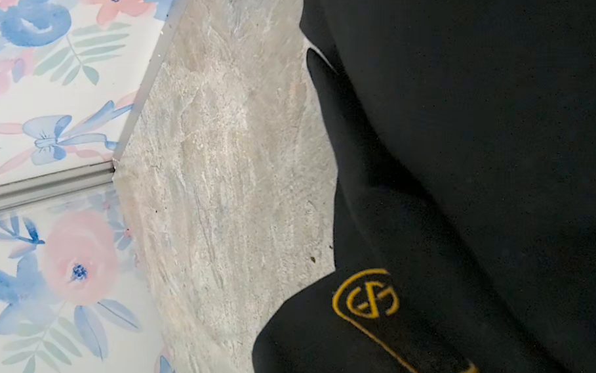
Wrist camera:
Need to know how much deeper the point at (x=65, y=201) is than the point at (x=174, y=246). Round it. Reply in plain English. It's 17 cm farther away.
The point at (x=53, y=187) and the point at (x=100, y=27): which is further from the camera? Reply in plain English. That would be the point at (x=53, y=187).
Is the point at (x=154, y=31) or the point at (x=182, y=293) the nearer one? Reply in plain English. The point at (x=154, y=31) is closer.
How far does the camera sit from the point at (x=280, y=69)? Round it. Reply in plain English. Maybe 29 cm.
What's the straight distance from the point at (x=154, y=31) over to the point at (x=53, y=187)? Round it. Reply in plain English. Around 35 cm.
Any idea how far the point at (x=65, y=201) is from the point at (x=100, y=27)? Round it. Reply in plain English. It's about 39 cm.
